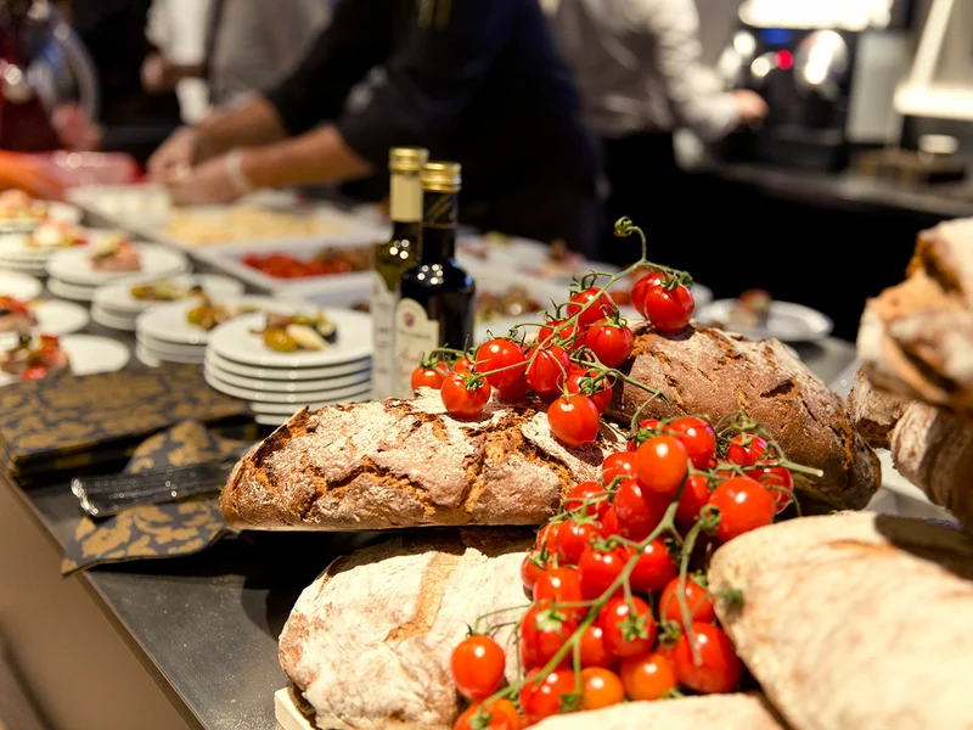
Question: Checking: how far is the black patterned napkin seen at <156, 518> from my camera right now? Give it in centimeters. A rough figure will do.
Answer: 108

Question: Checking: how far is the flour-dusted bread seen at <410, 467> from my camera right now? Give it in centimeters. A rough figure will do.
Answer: 89

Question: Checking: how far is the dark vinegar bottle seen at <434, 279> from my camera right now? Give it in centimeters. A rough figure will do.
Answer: 112

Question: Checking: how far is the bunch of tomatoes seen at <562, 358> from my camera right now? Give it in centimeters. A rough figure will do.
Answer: 91

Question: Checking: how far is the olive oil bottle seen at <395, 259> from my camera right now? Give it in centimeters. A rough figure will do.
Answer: 121

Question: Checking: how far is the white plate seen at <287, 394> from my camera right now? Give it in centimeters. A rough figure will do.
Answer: 131

